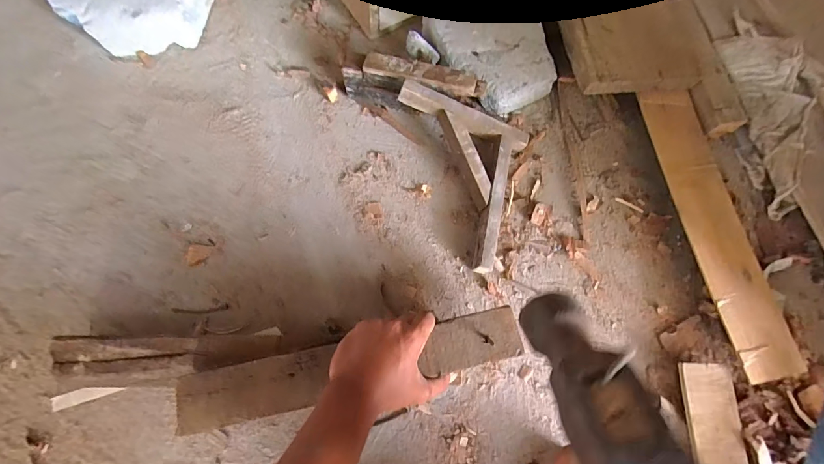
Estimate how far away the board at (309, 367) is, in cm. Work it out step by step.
Endpoints: (176, 409), (516, 326)
Actual size ≈ 37.8 cm
Apparent size = √((516 − 176)² + (409 − 326)²) = 350 px
Focal length ≈ 400 px
Depth = focal length × actual size ÷ apparent size = 400 × 37.8 ÷ 350 = 43.2 cm
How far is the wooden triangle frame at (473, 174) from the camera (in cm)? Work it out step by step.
Endpoints: (406, 79), (491, 270)
Actual size ≈ 29.2 cm
Apparent size = √((491 − 406)² + (270 − 79)²) = 209 px
Depth = focal length × actual size ÷ apparent size = 400 × 29.2 ÷ 209 = 55.9 cm
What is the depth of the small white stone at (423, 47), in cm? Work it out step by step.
Endpoints: (408, 31), (439, 61)
Actual size ≈ 6.7 cm
Apparent size = √((439 − 408)² + (61 − 31)²) = 43 px
Depth = focal length × actual size ÷ apparent size = 400 × 6.7 ÷ 43 = 62.3 cm
